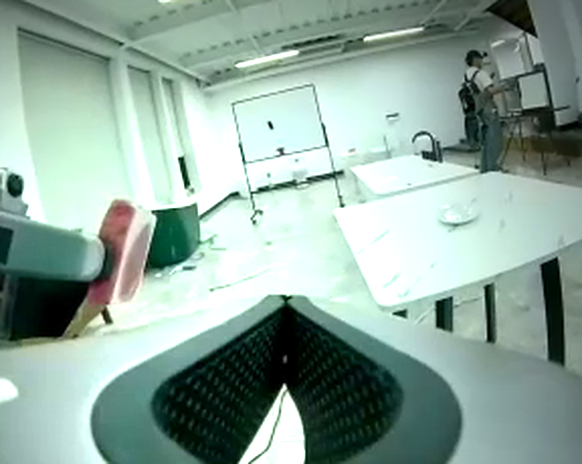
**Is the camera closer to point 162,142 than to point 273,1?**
no

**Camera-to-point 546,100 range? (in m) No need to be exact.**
2.6m.

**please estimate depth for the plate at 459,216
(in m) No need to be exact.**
It's about 0.8m away.

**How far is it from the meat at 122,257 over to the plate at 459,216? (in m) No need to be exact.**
Best guess: 0.8m.

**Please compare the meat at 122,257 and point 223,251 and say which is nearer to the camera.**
The meat at 122,257 is in front.

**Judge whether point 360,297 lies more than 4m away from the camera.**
no

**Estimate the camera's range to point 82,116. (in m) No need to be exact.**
2.9m.

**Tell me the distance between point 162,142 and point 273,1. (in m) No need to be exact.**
About 2.8m.

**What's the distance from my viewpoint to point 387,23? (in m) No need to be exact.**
Roughly 4.0m from the viewpoint.

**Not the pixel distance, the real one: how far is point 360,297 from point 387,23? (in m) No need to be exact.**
roughly 4.4m

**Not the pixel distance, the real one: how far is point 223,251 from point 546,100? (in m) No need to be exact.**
Roughly 4.1m.

